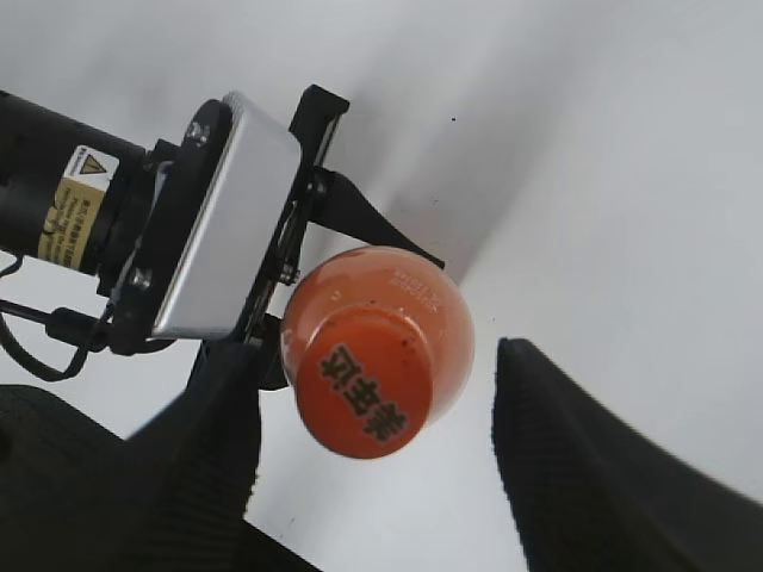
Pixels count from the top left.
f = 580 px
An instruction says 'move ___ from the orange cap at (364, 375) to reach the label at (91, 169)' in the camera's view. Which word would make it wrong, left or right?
right
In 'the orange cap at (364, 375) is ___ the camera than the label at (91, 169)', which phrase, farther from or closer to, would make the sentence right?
closer to
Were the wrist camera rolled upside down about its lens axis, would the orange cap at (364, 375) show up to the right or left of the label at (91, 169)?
left
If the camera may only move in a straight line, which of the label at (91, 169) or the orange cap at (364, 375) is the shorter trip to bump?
the orange cap
